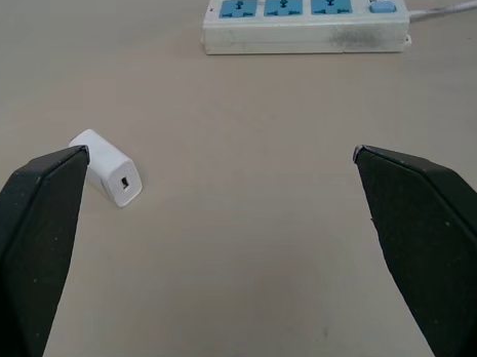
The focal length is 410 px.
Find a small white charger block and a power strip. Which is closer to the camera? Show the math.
Small white charger block: pixel (112, 173), depth ≈ 27.0 cm
Power strip: pixel (349, 21), depth ≈ 34.0 cm
Compare the depths: 27.0 < 34.0
Closer: small white charger block
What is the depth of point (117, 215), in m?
0.277
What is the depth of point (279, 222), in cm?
24.7
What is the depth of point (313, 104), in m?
0.323
